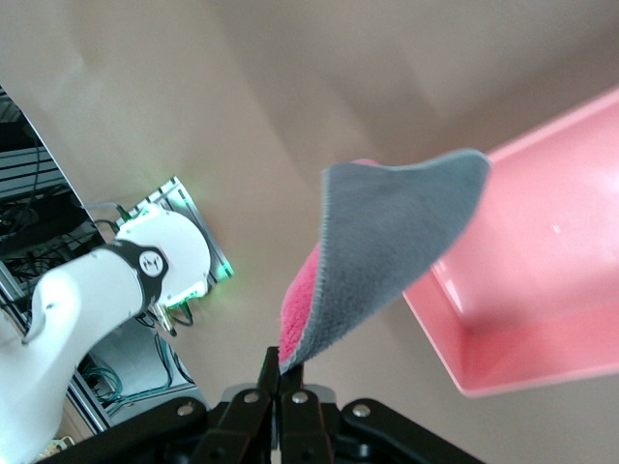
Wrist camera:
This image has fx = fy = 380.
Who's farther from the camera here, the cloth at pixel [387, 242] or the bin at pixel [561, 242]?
The bin.
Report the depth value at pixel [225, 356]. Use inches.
About 29.0 in.
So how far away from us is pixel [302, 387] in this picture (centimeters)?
About 12.9 cm.
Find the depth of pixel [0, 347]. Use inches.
About 15.4 in.
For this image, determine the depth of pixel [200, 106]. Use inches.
About 22.1 in.
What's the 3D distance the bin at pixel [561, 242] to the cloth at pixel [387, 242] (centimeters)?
About 35.2 cm.
